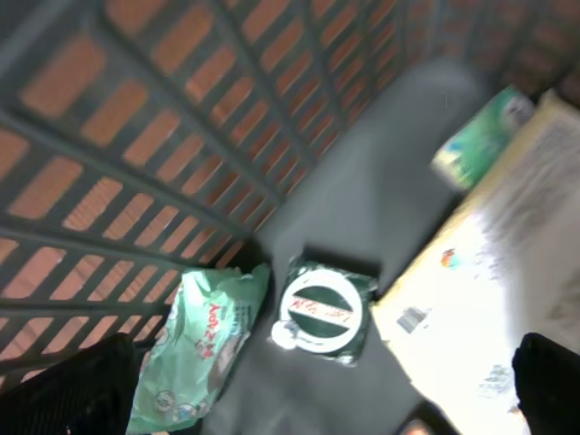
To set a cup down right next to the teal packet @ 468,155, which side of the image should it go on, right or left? right
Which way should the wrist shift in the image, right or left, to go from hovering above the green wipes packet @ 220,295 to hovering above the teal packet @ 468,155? right
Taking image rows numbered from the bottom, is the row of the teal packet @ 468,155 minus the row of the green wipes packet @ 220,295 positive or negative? positive
